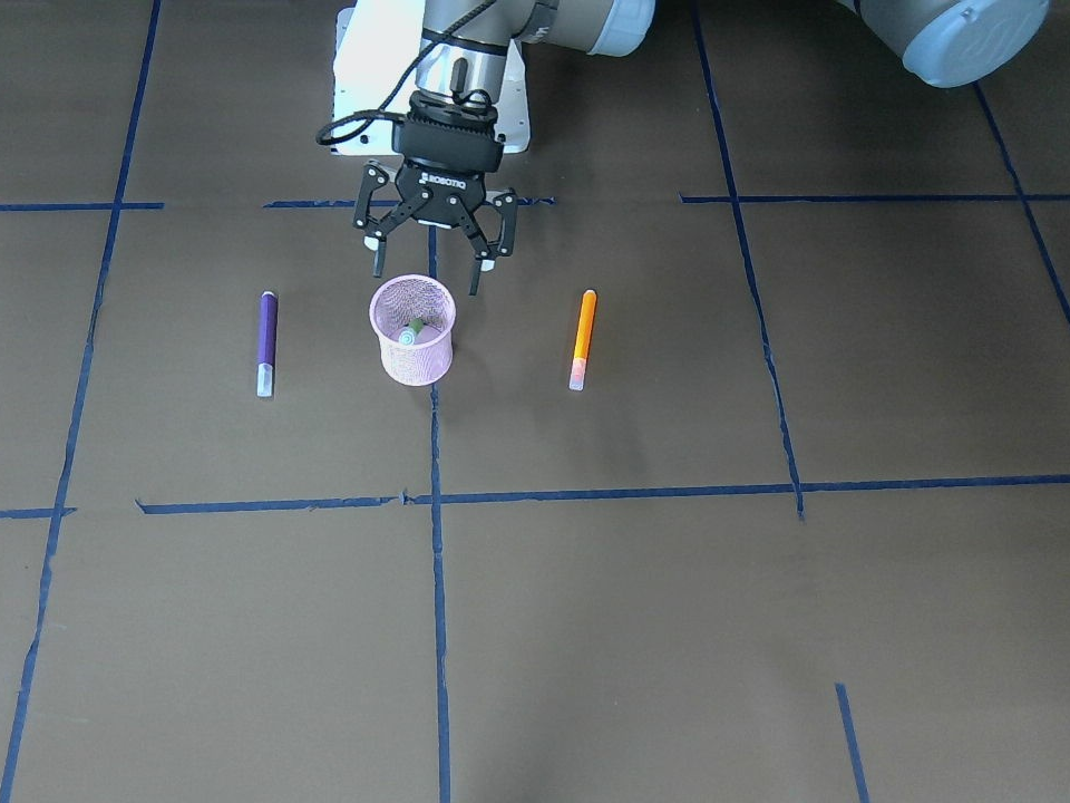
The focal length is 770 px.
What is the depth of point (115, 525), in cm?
80.9
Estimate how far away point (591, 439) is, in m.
0.873
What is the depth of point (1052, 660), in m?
0.789
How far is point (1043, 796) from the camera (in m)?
0.741
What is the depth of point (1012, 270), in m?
0.994
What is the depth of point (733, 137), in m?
1.064
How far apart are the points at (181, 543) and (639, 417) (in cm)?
51.8
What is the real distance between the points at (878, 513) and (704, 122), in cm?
57.6
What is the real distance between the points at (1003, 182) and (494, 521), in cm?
86.1
